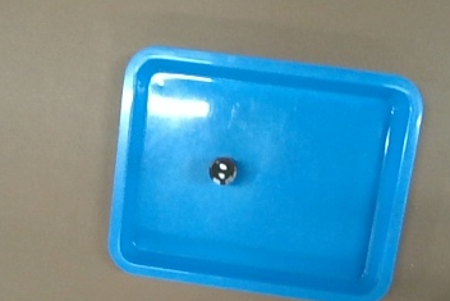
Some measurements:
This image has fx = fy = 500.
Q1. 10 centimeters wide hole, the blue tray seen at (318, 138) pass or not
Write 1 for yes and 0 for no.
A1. 0

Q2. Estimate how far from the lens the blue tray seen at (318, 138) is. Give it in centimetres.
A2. 57.9 centimeters.

